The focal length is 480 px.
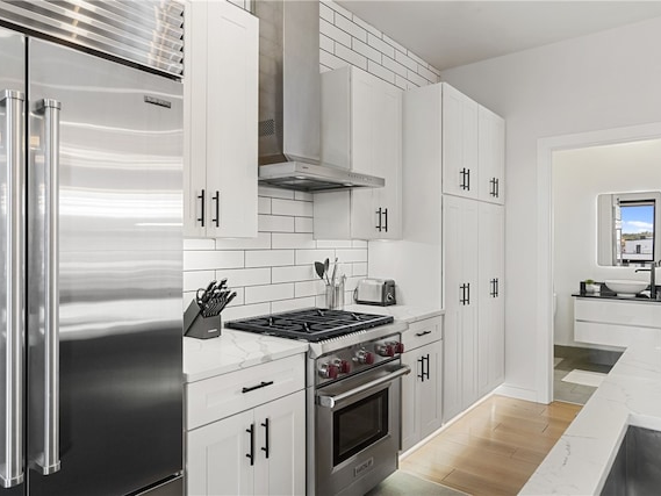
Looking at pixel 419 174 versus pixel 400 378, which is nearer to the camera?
pixel 400 378

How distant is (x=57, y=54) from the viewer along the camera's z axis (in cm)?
134

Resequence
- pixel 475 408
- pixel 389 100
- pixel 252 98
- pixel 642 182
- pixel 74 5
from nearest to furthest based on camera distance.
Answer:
pixel 74 5
pixel 252 98
pixel 389 100
pixel 475 408
pixel 642 182

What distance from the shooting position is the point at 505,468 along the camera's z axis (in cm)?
291

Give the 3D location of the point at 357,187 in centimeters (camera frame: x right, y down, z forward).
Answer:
(17, -38, 295)

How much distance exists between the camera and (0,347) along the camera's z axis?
3.96 ft

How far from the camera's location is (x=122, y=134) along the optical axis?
58.5 inches

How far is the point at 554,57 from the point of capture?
4.01m

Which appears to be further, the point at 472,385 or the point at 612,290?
the point at 612,290

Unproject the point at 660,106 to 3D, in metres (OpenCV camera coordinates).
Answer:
(2.48, -1.06, 3.53)

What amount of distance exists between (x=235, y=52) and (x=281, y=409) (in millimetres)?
1630

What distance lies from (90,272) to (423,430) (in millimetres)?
2382

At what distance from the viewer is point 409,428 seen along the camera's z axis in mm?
2920

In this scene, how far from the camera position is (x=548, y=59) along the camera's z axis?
13.2ft

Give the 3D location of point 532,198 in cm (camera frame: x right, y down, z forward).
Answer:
(177, -44, 414)

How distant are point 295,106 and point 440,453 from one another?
238 cm

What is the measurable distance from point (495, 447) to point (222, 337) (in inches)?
83.0

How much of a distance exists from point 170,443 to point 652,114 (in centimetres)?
394

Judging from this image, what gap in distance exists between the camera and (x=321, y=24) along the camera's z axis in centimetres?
318

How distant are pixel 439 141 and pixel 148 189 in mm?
2302

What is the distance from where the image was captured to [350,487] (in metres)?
2.33

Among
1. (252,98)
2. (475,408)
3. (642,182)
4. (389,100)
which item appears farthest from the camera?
(642,182)
